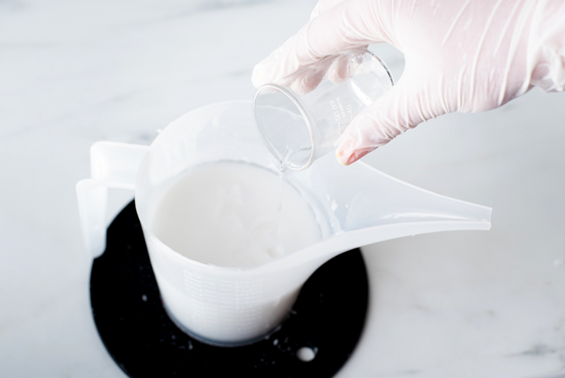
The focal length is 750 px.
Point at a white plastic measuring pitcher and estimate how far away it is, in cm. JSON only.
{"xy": [283, 276], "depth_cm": 39.5}
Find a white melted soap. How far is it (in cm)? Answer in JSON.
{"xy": [234, 216], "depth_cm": 45.6}
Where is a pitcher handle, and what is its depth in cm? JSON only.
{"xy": [102, 179], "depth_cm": 39.7}
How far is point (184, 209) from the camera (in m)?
0.454
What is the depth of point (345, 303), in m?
0.478
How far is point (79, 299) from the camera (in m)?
0.468
